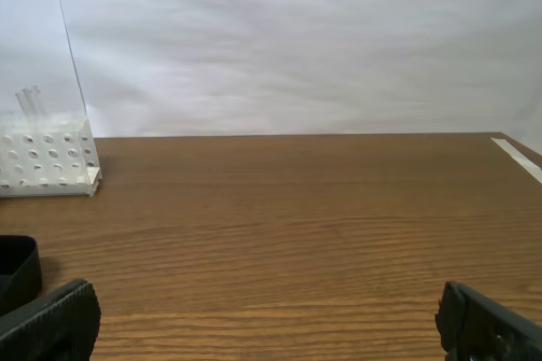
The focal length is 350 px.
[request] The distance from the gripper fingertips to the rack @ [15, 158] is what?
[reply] around 44.7 centimeters
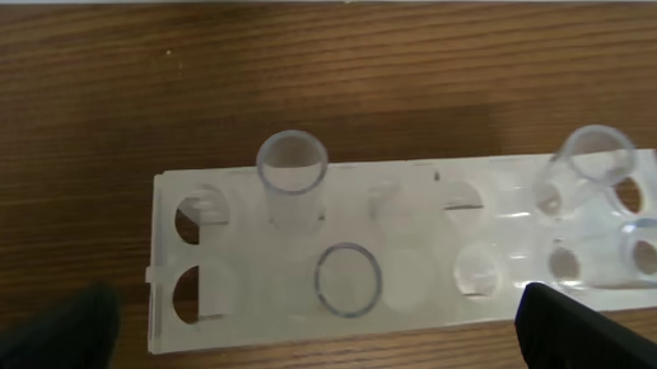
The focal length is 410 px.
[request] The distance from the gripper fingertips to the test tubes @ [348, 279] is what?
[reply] around 3.8 centimeters
